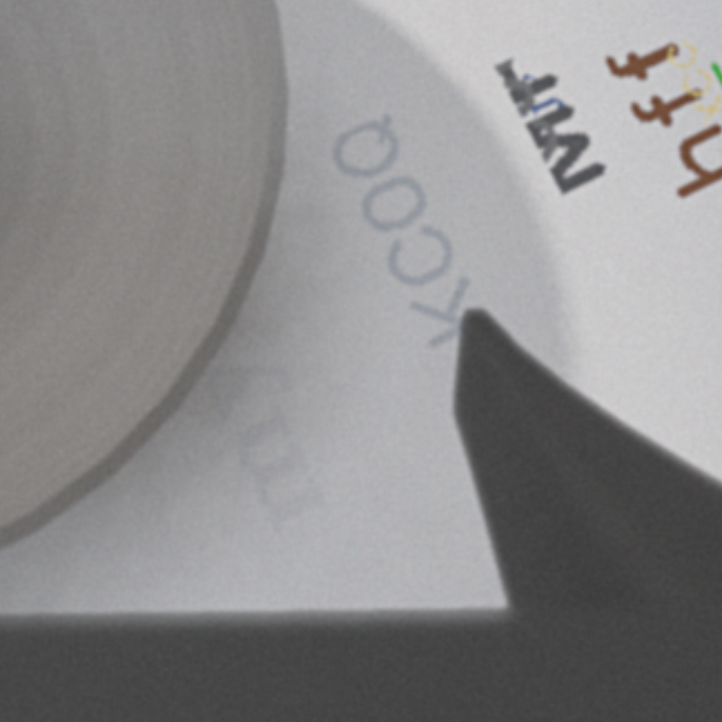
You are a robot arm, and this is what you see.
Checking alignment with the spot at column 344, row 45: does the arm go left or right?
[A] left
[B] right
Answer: B
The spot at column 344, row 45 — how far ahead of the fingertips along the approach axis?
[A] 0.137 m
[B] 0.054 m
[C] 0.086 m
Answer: A
